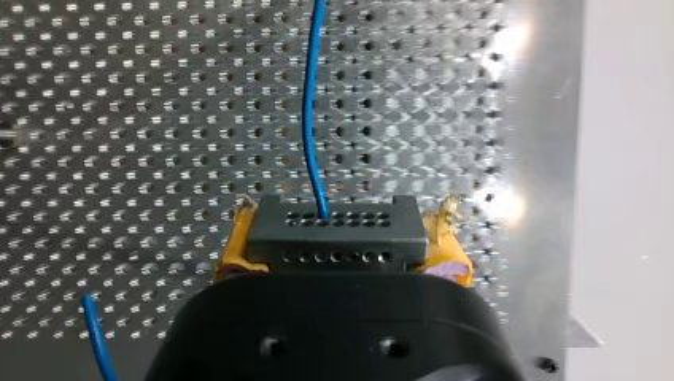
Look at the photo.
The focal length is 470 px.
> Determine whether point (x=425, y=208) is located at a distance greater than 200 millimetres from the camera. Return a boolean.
true
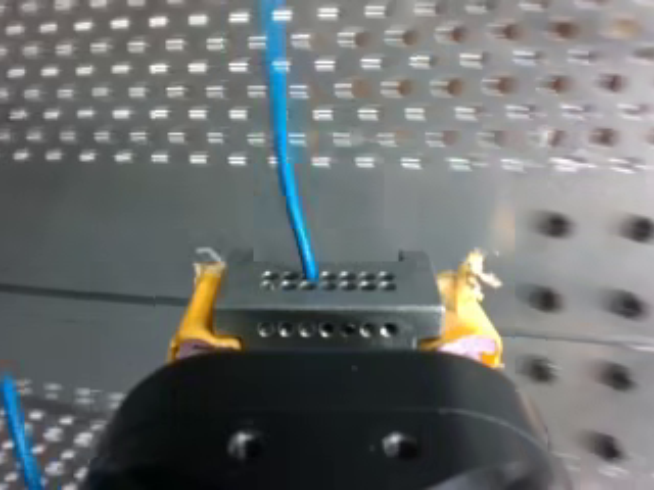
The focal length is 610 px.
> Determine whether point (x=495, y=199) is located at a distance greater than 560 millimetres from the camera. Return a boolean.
false
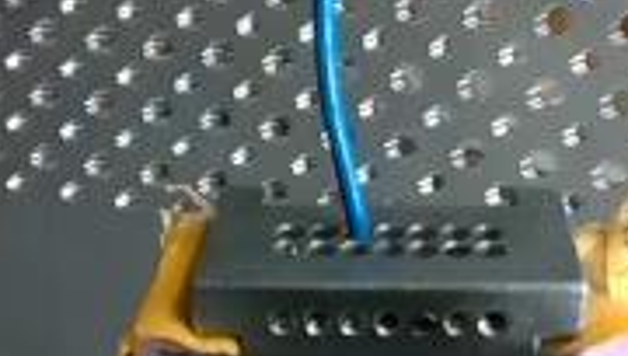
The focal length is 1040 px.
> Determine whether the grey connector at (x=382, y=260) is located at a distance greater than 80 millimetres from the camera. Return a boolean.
true
